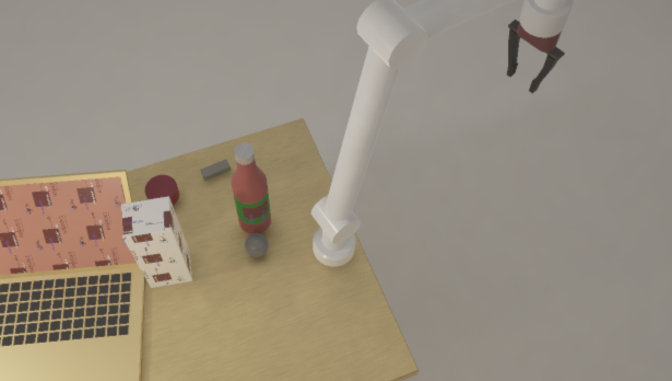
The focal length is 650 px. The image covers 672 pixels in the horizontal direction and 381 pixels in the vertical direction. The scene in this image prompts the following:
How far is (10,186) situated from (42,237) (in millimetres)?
103

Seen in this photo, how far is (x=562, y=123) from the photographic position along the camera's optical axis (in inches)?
84.02

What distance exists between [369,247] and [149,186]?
833 millimetres

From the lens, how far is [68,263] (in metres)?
1.12

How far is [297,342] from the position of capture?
43.29 inches

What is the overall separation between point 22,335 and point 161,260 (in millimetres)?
271

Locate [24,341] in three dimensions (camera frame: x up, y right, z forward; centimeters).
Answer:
(-24.8, -51.5, 107.2)

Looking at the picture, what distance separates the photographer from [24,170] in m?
1.98

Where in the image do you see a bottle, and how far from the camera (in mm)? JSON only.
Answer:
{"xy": [250, 192], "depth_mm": 1071}

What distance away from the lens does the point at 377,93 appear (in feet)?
2.67

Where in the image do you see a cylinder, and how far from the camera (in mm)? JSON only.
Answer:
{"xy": [162, 188], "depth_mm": 1206}

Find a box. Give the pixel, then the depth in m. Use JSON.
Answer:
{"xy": [156, 241], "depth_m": 0.995}

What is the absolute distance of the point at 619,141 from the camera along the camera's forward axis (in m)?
2.10

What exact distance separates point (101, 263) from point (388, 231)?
0.97 m

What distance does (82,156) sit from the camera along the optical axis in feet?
6.61

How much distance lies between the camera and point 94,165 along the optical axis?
6.555 ft

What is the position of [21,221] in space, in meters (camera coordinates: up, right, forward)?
(-0.052, -0.523, 1.074)

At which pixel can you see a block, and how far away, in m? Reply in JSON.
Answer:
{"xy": [215, 170], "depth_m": 1.244}
